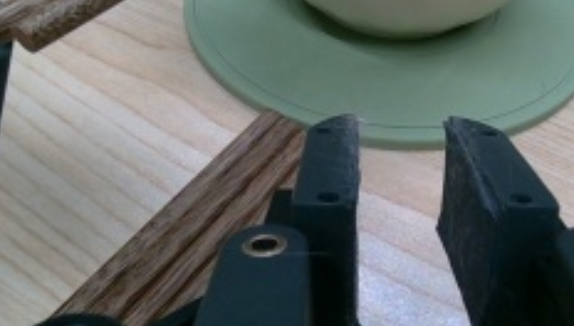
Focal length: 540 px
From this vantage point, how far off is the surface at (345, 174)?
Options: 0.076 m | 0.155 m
0.076 m
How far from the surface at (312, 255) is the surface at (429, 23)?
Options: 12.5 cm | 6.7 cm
12.5 cm
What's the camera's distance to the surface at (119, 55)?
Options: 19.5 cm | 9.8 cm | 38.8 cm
19.5 cm
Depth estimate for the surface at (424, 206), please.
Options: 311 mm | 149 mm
149 mm
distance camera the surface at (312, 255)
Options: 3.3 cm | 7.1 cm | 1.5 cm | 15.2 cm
7.1 cm
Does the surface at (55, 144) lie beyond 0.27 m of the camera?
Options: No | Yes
No
